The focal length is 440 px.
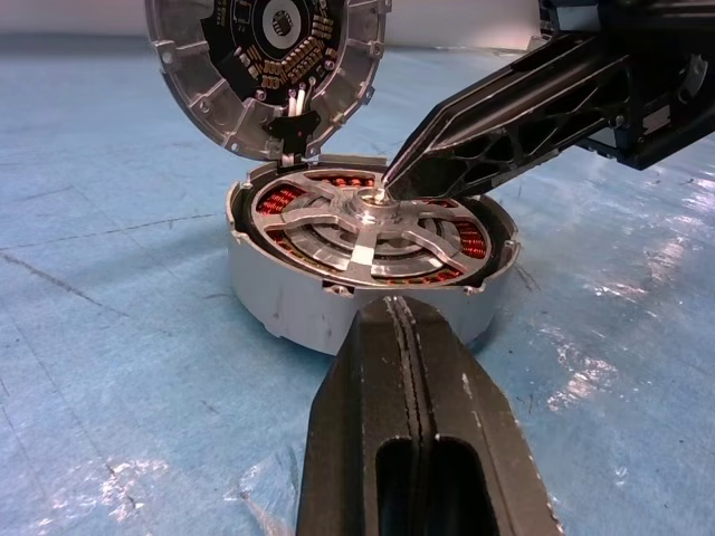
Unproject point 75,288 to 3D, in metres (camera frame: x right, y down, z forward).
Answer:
(-0.092, 0.006, 0.144)

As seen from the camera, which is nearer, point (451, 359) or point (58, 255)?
point (451, 359)

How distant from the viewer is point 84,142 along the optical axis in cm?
24.1

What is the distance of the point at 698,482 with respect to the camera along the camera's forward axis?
0.114 meters

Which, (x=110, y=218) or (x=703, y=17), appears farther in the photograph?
(x=110, y=218)

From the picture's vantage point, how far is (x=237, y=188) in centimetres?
14.5

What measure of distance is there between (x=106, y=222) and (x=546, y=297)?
7.15 inches

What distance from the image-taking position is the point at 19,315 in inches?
5.15

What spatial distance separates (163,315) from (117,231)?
5.7 centimetres

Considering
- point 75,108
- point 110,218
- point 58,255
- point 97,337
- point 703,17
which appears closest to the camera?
point 703,17

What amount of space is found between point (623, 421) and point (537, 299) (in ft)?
0.189

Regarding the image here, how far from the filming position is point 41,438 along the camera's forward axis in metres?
0.101

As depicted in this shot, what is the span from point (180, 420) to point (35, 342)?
0.170 ft

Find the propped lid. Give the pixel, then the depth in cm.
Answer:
(268, 63), 15.1 cm

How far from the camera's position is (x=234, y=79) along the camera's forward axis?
0.144 meters

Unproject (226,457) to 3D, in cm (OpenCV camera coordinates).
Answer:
(-3.1, 4.4, 10.4)

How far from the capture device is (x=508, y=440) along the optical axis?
61mm

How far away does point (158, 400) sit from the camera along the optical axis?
114mm
